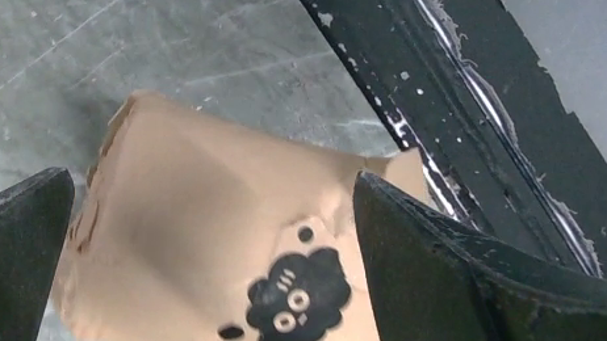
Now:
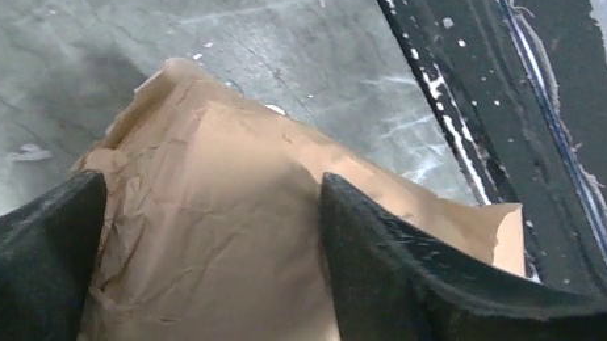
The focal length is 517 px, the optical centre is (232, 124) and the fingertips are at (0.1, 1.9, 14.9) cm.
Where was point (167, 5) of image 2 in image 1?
[175, 72]
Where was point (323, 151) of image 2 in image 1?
[251, 142]
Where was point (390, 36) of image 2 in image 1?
[355, 88]
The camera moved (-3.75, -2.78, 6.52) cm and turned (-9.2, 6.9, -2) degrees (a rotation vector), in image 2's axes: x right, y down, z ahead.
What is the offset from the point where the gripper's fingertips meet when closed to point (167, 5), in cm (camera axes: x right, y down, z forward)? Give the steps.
In image 1: (175, 72)
Lens distortion: small
With the camera's turn undone = (175, 72) rotated by (9.2, -6.9, 2) degrees = (111, -19)
Shift in x = 111 - 167 = -56 px
Pixels from centre = 111 - 232 = -121 px
Depth = (focal length * move right - pixels from centre * move ahead) / shift = (517 * (-3.75) - (-121) * 6.52) / (-56) = (-1938.75 - (-788.92)) / (-56) = -1149.83 / (-56) = 20.5 cm
Right of the camera = (x - centre x) * depth / focal length = (167 - 232) * 20.5 / 517 = -2.6 cm
Down from the camera = (y - centre y) * depth / focal length = (5 - 124) * 20.5 / 517 = -4.7 cm
Offset = (right, down, depth) - fingertips = (-2.6, -4.7, 20.5) - (0.1, 1.9, 14.9) = (-2.7, -6.6, 5.6) cm
Between the fingers? no
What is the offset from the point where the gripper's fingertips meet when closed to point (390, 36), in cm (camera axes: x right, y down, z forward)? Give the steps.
In image 1: (355, 88)
Lens distortion: small
With the camera's turn undone = (355, 88) rotated by (9.2, -6.9, 2) degrees = (295, 8)
Shift in x = 295 - 390 = -95 px
Pixels from centre = 295 - 232 = 63 px
Depth = (focal length * move right - pixels from centre * move ahead) / shift = (517 * (-3.75) - 63 * 6.52) / (-95) = (-1938.75 - 410.76) / (-95) = -2349.51 / (-95) = 24.7 cm
Right of the camera = (x - centre x) * depth / focal length = (390 - 232) * 24.7 / 517 = 7.5 cm
Down from the camera = (y - centre y) * depth / focal length = (36 - 124) * 24.7 / 517 = -4.2 cm
Offset = (right, down, depth) - fingertips = (7.5, -4.2, 24.7) - (0.1, 1.9, 14.9) = (7.4, -6.1, 9.8) cm
Between the fingers? no
